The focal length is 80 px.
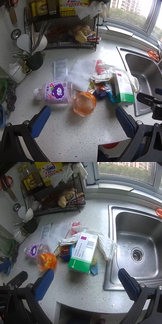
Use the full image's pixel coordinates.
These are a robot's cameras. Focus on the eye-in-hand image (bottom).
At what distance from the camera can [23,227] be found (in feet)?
1.096

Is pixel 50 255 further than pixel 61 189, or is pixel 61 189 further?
pixel 61 189

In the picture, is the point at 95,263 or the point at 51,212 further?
the point at 51,212

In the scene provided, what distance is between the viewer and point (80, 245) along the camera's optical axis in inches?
8.66

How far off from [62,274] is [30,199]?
39.2 cm

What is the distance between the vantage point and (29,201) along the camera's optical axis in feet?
0.925

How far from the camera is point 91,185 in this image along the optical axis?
384 mm

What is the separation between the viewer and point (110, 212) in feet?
1.096

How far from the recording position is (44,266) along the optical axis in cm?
21.5

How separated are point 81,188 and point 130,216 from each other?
1.089ft

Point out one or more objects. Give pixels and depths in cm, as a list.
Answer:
- box (84, 254): 20.2 cm
- steel sink (144, 247): 39.4 cm

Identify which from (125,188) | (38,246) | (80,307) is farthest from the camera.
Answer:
(125,188)

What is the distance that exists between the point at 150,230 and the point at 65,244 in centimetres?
55.7

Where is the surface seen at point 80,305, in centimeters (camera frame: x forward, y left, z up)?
(18.4, 0.6, -20.1)

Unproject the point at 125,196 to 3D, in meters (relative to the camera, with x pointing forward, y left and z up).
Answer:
(0.332, -0.263, 0.291)

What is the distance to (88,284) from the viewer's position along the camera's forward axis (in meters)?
0.213

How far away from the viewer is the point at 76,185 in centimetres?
35.2

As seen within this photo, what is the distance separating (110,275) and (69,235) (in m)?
0.221
